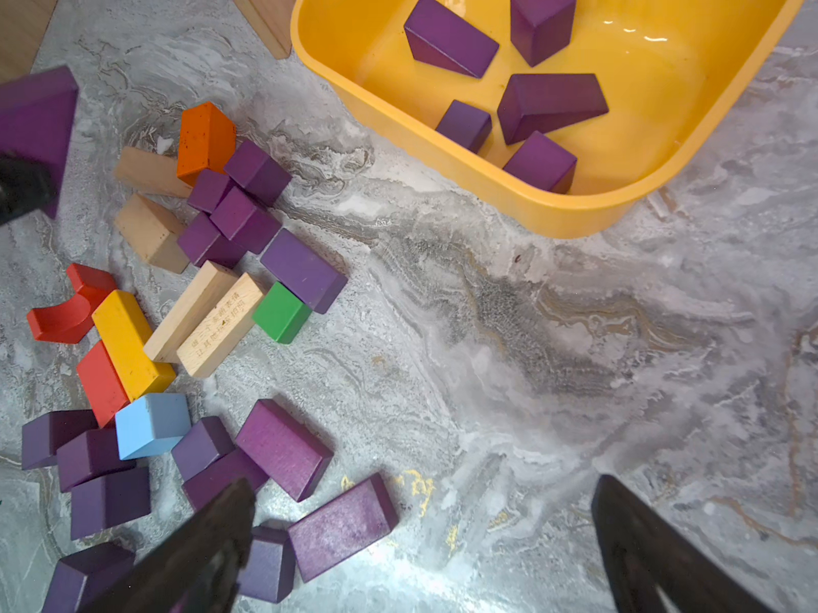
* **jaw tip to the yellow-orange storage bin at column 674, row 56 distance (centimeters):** 27
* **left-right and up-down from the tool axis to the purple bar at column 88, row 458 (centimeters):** left 22, down 10
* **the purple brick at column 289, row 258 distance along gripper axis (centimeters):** 17
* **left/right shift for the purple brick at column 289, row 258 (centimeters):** left 9
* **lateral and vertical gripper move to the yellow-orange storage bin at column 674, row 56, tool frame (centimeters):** right 15, up 12
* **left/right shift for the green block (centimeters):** left 9
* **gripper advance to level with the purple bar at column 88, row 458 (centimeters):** 10
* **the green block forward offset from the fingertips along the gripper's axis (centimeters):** 14
